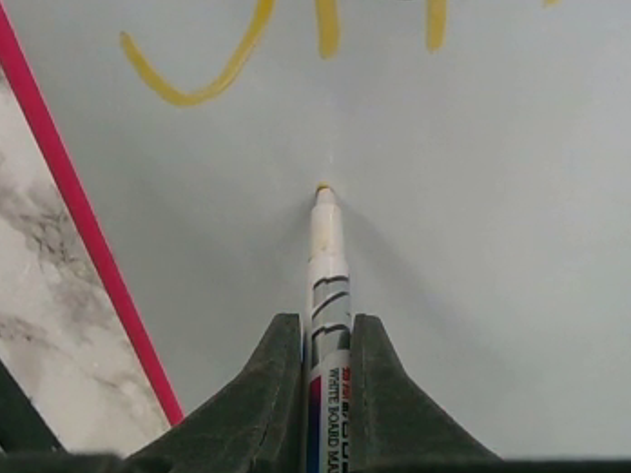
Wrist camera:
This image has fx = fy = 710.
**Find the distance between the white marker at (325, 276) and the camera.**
0.156 m

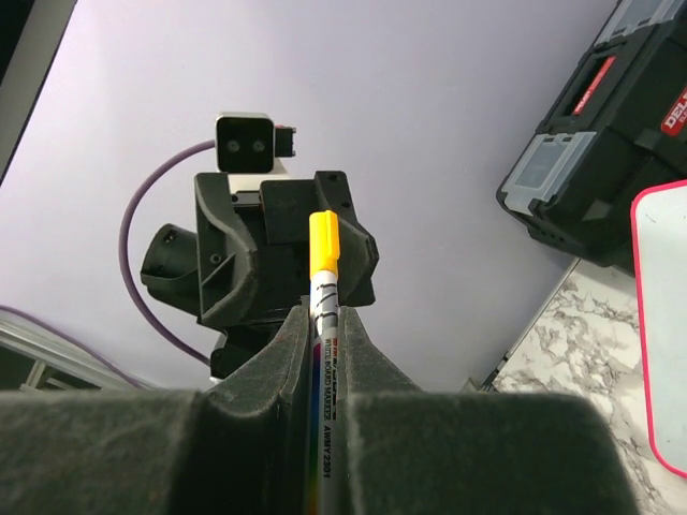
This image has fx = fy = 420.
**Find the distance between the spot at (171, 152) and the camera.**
0.682 m

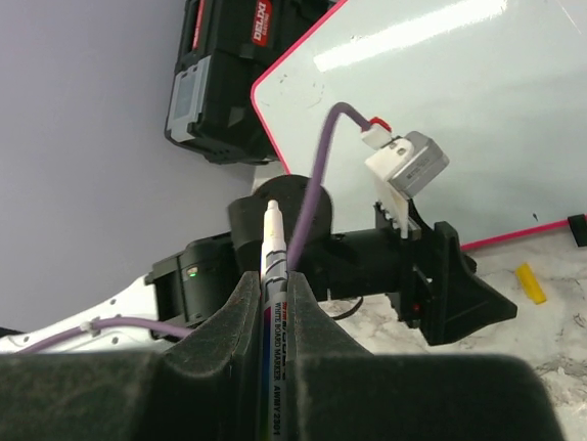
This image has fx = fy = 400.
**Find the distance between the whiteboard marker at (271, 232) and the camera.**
0.160 m

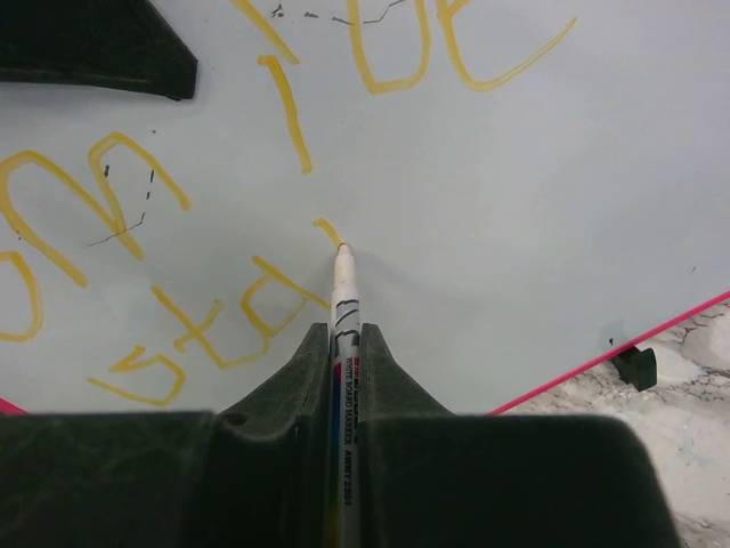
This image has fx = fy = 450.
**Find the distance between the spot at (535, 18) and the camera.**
0.147 m

